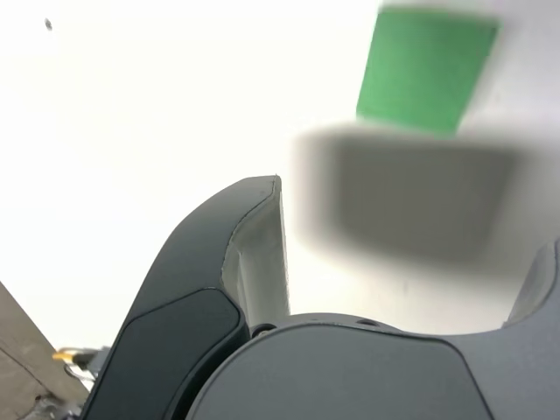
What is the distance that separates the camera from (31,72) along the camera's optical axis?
0.743 feet

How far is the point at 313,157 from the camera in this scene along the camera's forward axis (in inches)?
7.87

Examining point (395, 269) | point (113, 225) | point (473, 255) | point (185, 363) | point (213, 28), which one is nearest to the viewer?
point (185, 363)

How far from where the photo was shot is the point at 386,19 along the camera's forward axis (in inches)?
4.83

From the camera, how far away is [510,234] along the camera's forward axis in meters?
0.190

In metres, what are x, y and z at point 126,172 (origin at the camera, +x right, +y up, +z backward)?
(-0.111, 0.028, -0.250)

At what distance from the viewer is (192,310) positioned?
0.071 meters

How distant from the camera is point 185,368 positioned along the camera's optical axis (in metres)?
0.061

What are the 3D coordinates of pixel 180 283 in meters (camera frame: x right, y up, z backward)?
(-0.022, -0.016, -0.077)

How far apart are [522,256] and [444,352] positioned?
0.180m

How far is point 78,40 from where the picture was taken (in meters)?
0.203

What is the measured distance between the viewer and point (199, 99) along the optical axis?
0.659ft

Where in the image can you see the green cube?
(425, 70)

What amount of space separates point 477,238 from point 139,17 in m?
0.227

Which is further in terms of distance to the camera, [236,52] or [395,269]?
[395,269]

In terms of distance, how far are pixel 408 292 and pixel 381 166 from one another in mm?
97

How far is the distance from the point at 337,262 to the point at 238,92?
0.130m

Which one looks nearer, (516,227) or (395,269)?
(516,227)
